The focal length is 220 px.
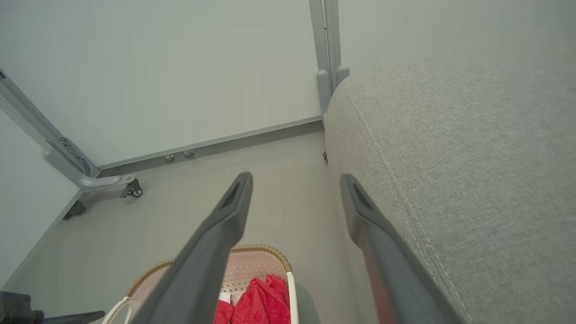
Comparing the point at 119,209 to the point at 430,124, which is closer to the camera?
the point at 430,124

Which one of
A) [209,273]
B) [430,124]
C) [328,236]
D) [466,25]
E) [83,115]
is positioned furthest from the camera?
[83,115]

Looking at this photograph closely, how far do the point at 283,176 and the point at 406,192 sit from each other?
53.3 centimetres

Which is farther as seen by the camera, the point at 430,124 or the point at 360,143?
the point at 360,143

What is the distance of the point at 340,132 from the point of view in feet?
1.10

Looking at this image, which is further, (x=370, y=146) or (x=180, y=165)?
(x=180, y=165)

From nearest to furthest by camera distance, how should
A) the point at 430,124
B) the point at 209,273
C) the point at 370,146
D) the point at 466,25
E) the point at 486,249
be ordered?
the point at 209,273
the point at 486,249
the point at 430,124
the point at 370,146
the point at 466,25

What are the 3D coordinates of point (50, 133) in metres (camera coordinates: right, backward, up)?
(-0.831, -0.736, 0.100)

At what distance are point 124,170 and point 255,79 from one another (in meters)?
0.71

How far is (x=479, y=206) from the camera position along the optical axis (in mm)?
154

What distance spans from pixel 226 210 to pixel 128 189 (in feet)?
2.89

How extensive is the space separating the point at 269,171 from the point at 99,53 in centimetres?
62.2

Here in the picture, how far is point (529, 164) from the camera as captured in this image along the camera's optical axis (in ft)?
0.52

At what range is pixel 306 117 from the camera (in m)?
0.81

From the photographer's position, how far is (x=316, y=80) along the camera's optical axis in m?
0.72

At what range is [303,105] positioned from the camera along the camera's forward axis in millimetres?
776

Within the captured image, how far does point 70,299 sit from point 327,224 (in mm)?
711

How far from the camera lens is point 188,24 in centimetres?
60.0

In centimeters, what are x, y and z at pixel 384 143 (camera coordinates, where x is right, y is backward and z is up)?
(10.7, -24.4, 2.0)

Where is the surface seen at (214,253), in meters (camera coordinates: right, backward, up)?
(-0.023, -0.070, -0.029)

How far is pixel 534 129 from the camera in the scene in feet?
0.58

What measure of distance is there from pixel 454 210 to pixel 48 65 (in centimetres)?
102.9

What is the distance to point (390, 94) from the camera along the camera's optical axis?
290 mm
